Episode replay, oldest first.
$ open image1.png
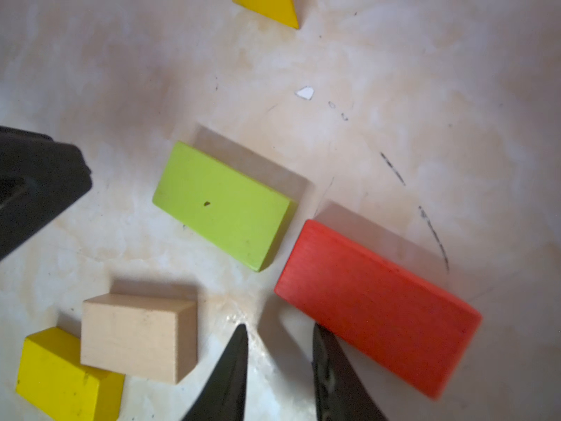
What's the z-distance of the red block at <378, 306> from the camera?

81 mm

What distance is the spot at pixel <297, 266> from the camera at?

88 mm

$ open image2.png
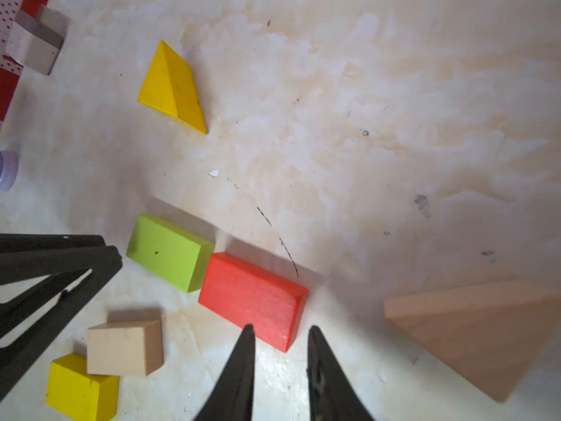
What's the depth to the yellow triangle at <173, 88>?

151 mm

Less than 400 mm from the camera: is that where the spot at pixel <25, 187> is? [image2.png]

yes

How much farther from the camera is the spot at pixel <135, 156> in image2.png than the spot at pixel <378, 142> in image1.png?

100 mm

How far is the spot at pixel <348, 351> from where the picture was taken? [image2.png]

125 mm

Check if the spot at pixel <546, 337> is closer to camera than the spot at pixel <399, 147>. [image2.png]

yes

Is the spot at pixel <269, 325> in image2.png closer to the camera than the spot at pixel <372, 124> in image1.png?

no

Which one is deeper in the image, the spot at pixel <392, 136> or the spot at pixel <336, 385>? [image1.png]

the spot at pixel <392, 136>

